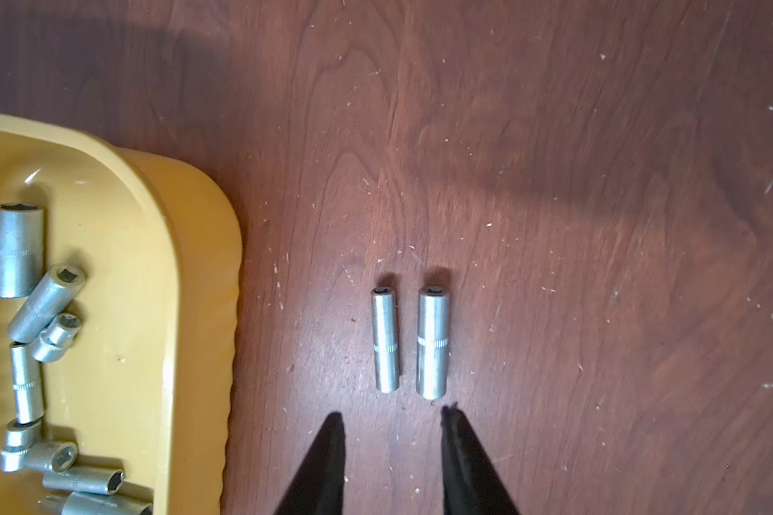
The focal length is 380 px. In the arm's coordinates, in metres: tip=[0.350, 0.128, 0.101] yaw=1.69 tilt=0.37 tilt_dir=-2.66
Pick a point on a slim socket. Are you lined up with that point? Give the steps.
Slim socket: pixel (385, 323)
Where the gripper would land: (428, 321)
Gap right in the image ≈ -0.021 m
Gap up in the image ≈ -0.002 m
Image right, in the arm's axes = (cos(yaw), sin(yaw)) = (cos(1.69), sin(1.69)) = (-0.119, 0.993)
Image up, in the arm's axes = (-sin(yaw), cos(yaw)) = (-0.993, -0.119)
Move = gap right × image right + gap up × image up = -0.021 × (-0.119, 0.993) + (-0.002) × (-0.993, -0.119) = (0.004, -0.021) m
New position = tip + move = (0.350, 0.128) + (0.004, -0.021) = (0.354, 0.107) m
Length of the move = √(0.004² + (-0.021)²) = 0.021 m
Lined up (within 0.02 m)? 0.021 ≥ 0.02, so no
